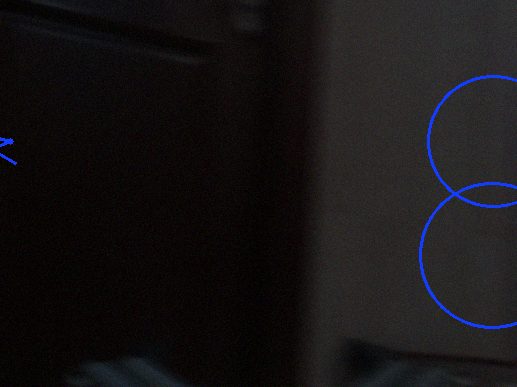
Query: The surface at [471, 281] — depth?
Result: 82.2 cm.
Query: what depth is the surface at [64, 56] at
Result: Its depth is about 73.4 cm.
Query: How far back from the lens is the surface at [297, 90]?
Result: Looks like 73.8 cm.
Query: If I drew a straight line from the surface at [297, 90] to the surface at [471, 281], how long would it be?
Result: Just about 48.3 cm.
